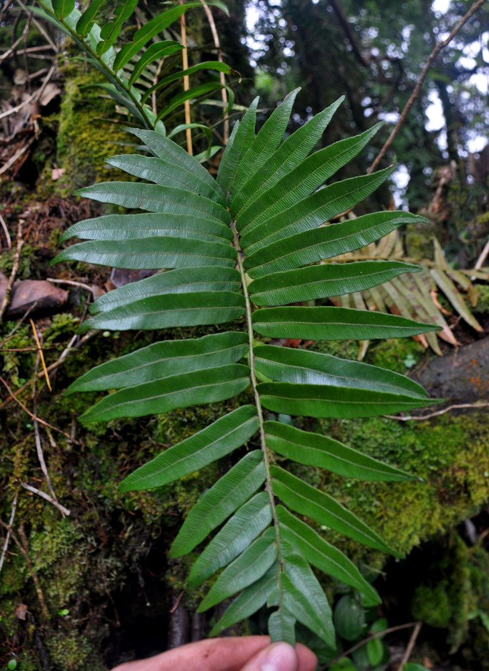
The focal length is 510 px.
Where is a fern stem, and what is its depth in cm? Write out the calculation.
Location: (255, 390)
Edges: (233, 221), (279, 564)
Size in the image = sqrt((279 - 233)**2 + (564 - 221)**2) = 346 px
Physical size ~ 15.2 cm
Depth = focal length * physical size / size in the image = 510 * 15.2 / 346 = 22.4 cm
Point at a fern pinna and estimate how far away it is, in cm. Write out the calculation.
Location: (258, 288)
Edges: (234, 127), (290, 642)
Size in the image = sqrt((290 - 234)**2 + (642 - 127)**2) = 518 px
Physical size ~ 21.7 cm
Depth = focal length * physical size / size in the image = 510 * 21.7 / 518 = 21.4 cm
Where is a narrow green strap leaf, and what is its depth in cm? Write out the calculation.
Location: (333, 324)
Edges: (254, 321), (438, 328)
Size in the image = sqrt((438 - 254)**2 + (328 - 321)**2) = 184 px
Physical size ~ 7.6 cm
Depth = focal length * physical size / size in the image = 510 * 7.6 / 184 = 21.1 cm
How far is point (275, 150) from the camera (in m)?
0.234
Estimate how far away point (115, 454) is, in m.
0.281
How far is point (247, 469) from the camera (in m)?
0.215
